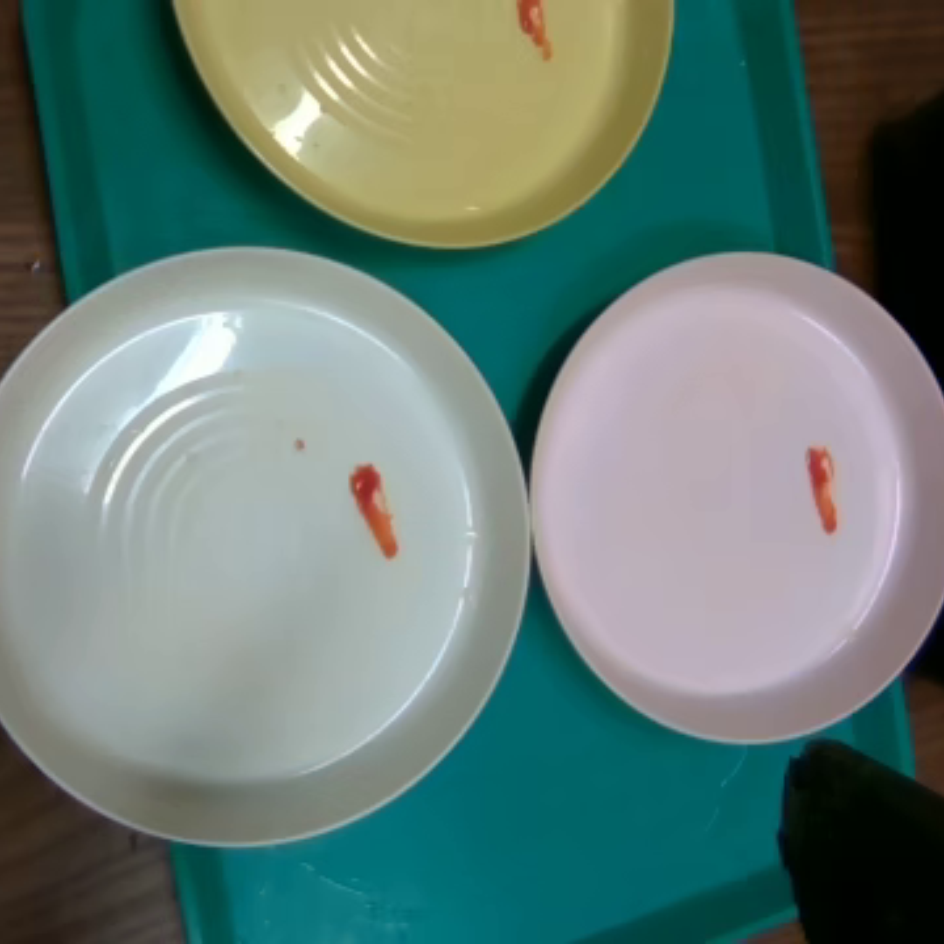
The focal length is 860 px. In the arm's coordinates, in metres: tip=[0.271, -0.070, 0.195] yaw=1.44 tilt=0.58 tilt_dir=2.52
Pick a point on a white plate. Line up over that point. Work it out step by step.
White plate: pixel (239, 541)
Spot straight below the gripper: (196, 603)
Gap right in the image: about 0.014 m
Gap up in the image: about 0.020 m
Image right, in the arm's axes = (cos(yaw), sin(yaw)) = (cos(1.44), sin(1.44)) = (0.130, 0.991)
Image up, in the arm's axes = (-sin(yaw), cos(yaw)) = (-0.991, 0.130)
Move = gap right * image right + gap up * image up = 0.014 * (0.130, 0.991) + 0.020 * (-0.991, 0.130) = (-0.018, 0.016) m
Goal = tip + move = (0.271, -0.070) + (-0.018, 0.016) = (0.253, -0.054) m
Distance to move = sqrt((-0.018)^2 + 0.016^2) = 0.024 m
Lined up before moving (within 0.02 m)? 0.024 >= 0.02, so no
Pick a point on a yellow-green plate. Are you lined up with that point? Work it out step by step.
Yellow-green plate: pixel (423, 119)
Spot straight below the gripper: (196, 603)
Gap right in the image: about 0.077 m
Gap up in the image: about 0.173 m
Image right, in the arm's axes = (cos(yaw), sin(yaw)) = (cos(1.44), sin(1.44)) = (0.130, 0.991)
Image up, in the arm's axes = (-sin(yaw), cos(yaw)) = (-0.991, 0.130)
Move = gap right * image right + gap up * image up = 0.077 * (0.130, 0.991) + 0.173 * (-0.991, 0.130) = (-0.161, 0.099) m
Goal = tip + move = (0.271, -0.070) + (-0.161, 0.099) = (0.110, 0.029) m
Distance to move = sqrt((-0.161)^2 + 0.099^2) = 0.189 m
Lined up (within 0.02 m)? 0.189 >= 0.02, so no
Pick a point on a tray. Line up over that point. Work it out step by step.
Tray: pixel (95, 158)
Spot straight below the gripper: (196, 603)
Gap right in the image: about -0.036 m
Gap up in the image: about 0.148 m
Image right, in the arm's axes = (cos(yaw), sin(yaw)) = (cos(1.44), sin(1.44)) = (0.130, 0.991)
Image up, in the arm's axes = (-sin(yaw), cos(yaw)) = (-0.991, 0.130)
Move = gap right * image right + gap up * image up = -0.036 * (0.130, 0.991) + 0.148 * (-0.991, 0.130) = (-0.151, -0.016) m
Goal = tip + move = (0.271, -0.070) + (-0.151, -0.016) = (0.120, -0.086) m
Distance to move = sqrt((-0.151)^2 + (-0.016)^2) = 0.152 m
Lined up before moving (within 0.02 m)? 0.152 >= 0.02, so no
